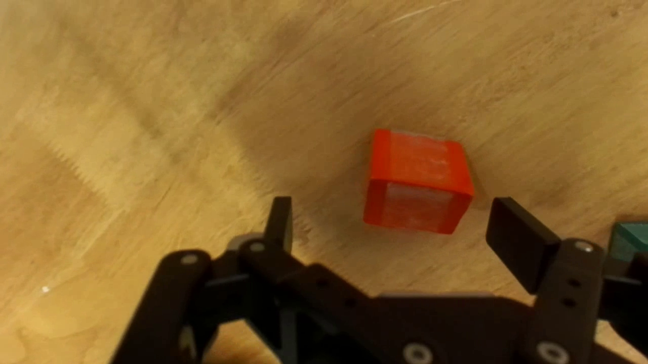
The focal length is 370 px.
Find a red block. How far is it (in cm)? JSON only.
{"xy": [419, 176], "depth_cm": 14.4}
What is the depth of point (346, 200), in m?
0.190
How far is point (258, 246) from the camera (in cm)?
11.5
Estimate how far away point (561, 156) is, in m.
0.167
